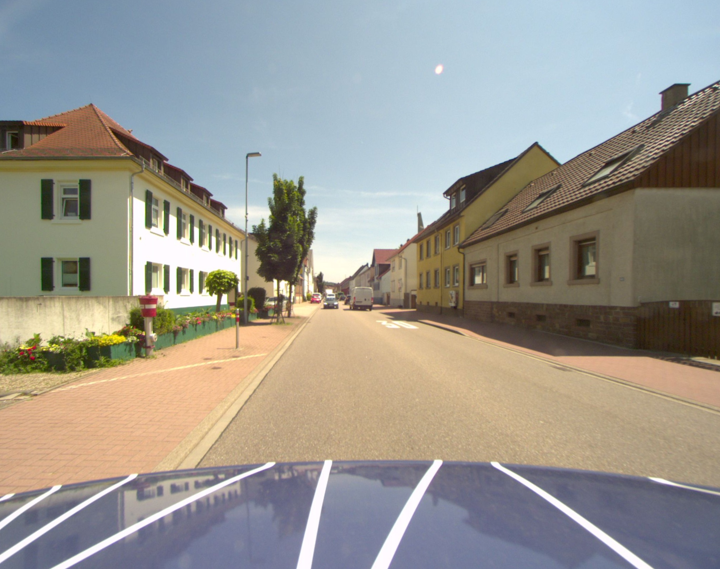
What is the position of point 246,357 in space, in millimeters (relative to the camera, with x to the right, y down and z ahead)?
(-2988, 1900, 8050)

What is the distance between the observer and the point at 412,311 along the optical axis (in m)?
31.6

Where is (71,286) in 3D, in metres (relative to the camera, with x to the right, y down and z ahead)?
(-13.60, 0.06, 13.97)

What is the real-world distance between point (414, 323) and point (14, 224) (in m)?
20.8

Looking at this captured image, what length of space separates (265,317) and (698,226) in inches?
744

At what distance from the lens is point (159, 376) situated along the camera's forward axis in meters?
5.95

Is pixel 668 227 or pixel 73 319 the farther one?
pixel 668 227

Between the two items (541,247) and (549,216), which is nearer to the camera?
(549,216)

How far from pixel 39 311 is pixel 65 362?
2737 millimetres

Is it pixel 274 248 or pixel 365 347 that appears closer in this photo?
pixel 365 347

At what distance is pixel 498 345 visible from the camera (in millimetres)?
11488

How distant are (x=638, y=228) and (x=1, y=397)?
48.5ft

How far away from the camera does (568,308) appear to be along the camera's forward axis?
12308mm

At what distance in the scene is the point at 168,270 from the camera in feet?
56.8

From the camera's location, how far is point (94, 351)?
19.1 feet

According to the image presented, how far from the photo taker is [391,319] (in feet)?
74.5

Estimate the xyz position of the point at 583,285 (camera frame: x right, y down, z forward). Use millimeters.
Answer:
(7348, 77, 11654)

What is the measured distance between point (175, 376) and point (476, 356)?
7.83 m

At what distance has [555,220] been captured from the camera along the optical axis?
1312cm

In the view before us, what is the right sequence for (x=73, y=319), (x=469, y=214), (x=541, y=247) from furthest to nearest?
1. (x=469, y=214)
2. (x=541, y=247)
3. (x=73, y=319)

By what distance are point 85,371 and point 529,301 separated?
1540cm

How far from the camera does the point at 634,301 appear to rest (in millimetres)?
9898

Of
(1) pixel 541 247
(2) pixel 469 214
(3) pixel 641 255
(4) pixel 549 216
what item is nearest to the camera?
(3) pixel 641 255
